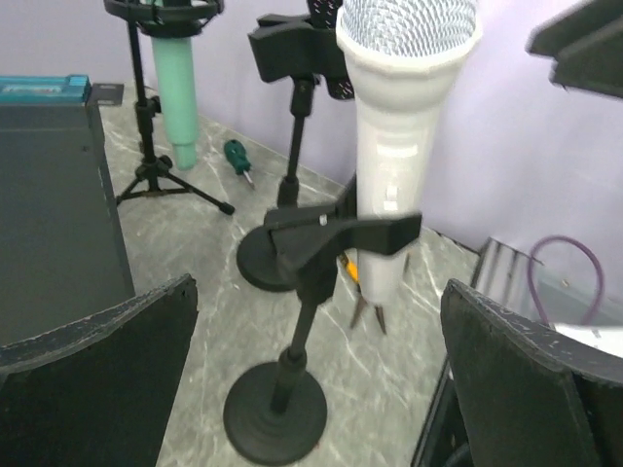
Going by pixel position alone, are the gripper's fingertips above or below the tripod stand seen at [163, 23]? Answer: Below
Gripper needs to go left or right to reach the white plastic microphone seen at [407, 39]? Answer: Right
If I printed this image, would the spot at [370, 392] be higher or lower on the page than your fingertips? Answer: Lower
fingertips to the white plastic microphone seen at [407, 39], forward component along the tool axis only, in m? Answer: ~0.057 m
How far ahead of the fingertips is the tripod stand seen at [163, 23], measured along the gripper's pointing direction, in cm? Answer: ~25.9 cm
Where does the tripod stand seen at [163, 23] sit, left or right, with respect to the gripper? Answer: Left
